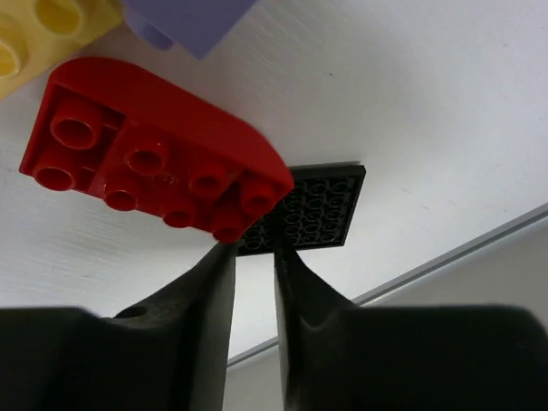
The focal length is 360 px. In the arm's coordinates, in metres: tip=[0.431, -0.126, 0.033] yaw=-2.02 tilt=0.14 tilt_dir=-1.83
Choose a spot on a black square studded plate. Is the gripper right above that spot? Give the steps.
Black square studded plate: at (314, 214)
Where the gripper would land: (254, 240)
Offset right in the picture ≈ 0.024 m
Offset up in the picture ≈ 0.013 m
Picture right, in the arm's axes = (cos(yaw), sin(yaw)) = (cos(-2.02), sin(-2.02)) = (-0.434, -0.901)
Picture up, in the arm's axes = (-sin(yaw), cos(yaw)) = (0.901, -0.434)
Move = offset right × picture right + offset up × picture up = 0.024 × (-0.434, -0.901) + 0.013 × (0.901, -0.434) = (0.001, -0.027) m
Target = tip + move = (0.431, -0.126) + (0.001, -0.027) = (0.432, -0.153) m
Distance to move = √(0.001² + (-0.027)²) = 0.027 m
Lined up (within 0.02 m)? 0.027 ≥ 0.02, so no
